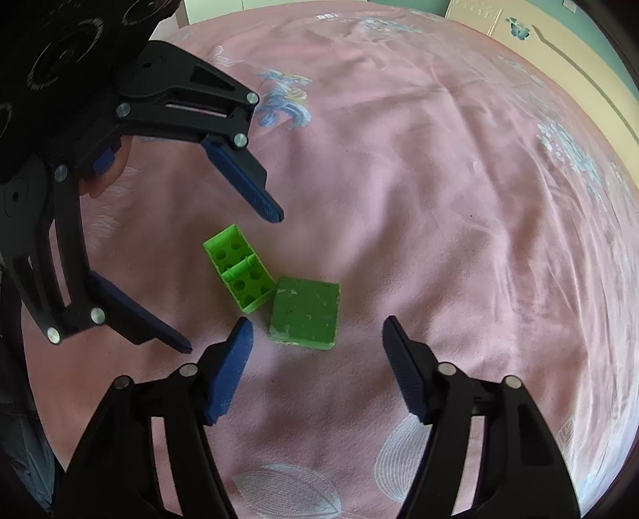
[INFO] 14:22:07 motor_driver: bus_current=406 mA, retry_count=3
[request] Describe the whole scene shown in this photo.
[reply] Two green blocks, one bright with small holes and one darker with a worn surface, sit close together on a wrinkled pink cloth with floral and leaf patterns. Black gripper fingers, some with blue tips, reach in from the left and the bottom. Part of a person's hand shows behind the gripper on the left.
[request] Compared to 5.2cm, is the cube near (304, 312) wider? (Y/N)
[reply] N
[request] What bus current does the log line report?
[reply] 406 mA
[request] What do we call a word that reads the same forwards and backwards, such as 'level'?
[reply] A word that reads the same in both directions is called a palindrome.
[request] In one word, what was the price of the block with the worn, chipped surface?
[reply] Unknown
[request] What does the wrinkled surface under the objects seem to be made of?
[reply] Soft fabric
